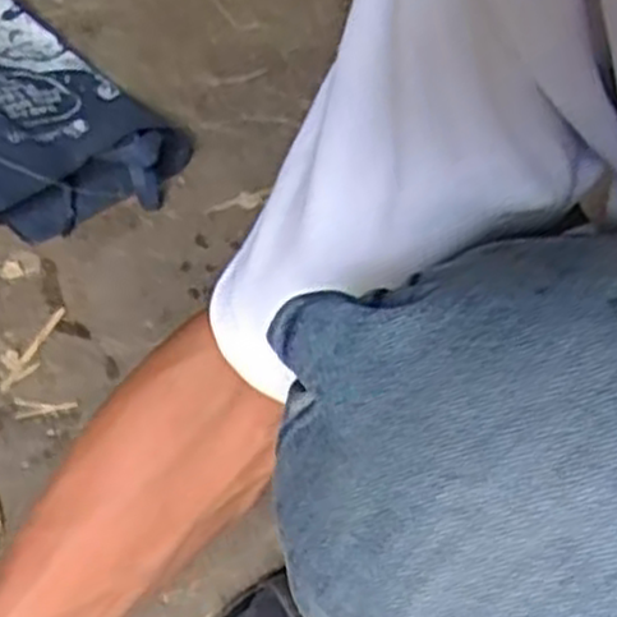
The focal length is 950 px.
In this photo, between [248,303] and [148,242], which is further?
[148,242]

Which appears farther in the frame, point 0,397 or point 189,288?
point 189,288

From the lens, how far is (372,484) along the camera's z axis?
0.641ft

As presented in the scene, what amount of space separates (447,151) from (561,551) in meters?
0.15

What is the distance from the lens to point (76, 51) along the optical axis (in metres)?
0.97

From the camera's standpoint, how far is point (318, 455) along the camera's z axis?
0.22 m

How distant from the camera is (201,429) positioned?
0.38m

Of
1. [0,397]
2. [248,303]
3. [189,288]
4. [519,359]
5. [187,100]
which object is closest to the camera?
[519,359]

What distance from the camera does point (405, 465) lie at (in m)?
0.19

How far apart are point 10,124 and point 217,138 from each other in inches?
8.19

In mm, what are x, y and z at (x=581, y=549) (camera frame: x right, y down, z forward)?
(50, 45, 180)

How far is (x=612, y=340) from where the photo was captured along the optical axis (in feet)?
0.64

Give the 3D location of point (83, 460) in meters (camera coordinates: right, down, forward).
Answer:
(-0.093, 0.063, 0.383)

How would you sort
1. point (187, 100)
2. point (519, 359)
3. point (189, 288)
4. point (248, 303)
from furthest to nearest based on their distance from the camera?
point (187, 100) > point (189, 288) > point (248, 303) > point (519, 359)

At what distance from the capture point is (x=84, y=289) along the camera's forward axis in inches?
30.50

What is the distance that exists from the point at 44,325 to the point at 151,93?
315 mm

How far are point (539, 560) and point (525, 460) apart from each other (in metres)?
0.02

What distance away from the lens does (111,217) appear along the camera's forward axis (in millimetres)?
840

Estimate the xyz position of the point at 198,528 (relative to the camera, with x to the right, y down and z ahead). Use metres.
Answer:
(-0.047, 0.094, 0.397)

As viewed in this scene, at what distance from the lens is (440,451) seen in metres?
0.19

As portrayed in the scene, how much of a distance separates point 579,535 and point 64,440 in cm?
54.6

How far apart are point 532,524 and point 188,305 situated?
62.4cm

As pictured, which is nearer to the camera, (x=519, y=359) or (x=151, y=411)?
(x=519, y=359)
